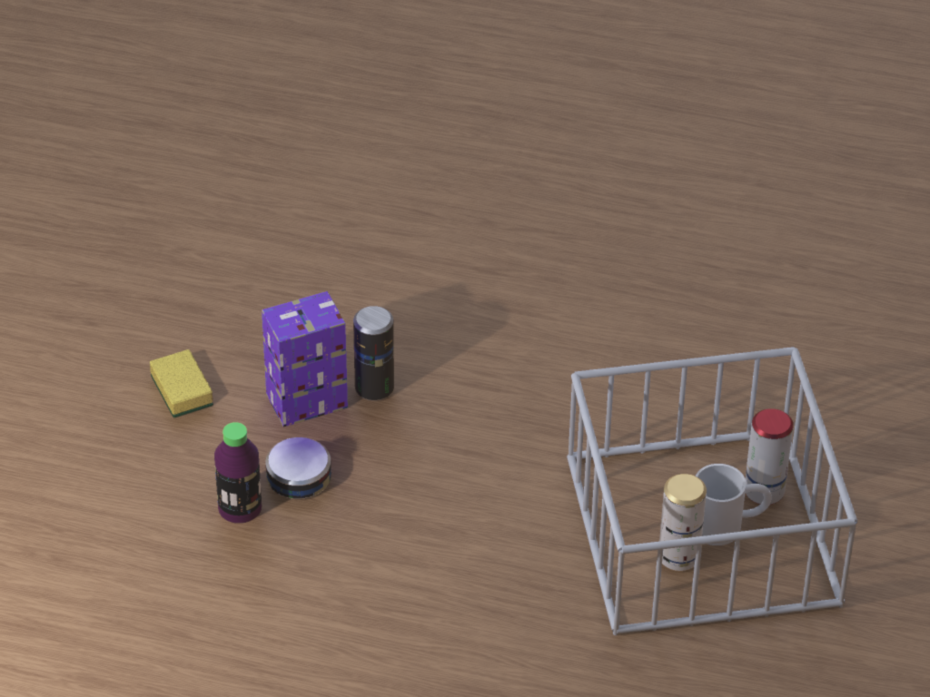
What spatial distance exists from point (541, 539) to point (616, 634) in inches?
7.17

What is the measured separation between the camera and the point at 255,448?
146.63 inches

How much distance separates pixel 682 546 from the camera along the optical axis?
11.642 feet

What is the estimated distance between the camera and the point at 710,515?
3.720 metres

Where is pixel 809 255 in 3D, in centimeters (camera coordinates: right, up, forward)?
(48.9, 13.2, 414.4)

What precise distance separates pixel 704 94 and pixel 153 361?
38.71 inches

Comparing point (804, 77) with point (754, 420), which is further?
point (804, 77)

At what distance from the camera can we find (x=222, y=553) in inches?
147.28

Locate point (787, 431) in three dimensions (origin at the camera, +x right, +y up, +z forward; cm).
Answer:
(41.1, -10.6, 372.0)

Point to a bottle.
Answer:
(237,476)

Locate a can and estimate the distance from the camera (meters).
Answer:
[373,353], 3.865 meters

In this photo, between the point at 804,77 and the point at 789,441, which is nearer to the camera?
the point at 789,441

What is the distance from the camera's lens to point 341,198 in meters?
4.219

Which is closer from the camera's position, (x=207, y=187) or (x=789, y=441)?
(x=789, y=441)

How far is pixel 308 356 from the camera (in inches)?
150.53

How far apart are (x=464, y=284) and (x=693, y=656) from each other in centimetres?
72.2

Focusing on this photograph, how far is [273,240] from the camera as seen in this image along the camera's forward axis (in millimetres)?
4154

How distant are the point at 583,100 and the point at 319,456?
84.7 centimetres

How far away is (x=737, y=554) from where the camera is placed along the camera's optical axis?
11.738ft
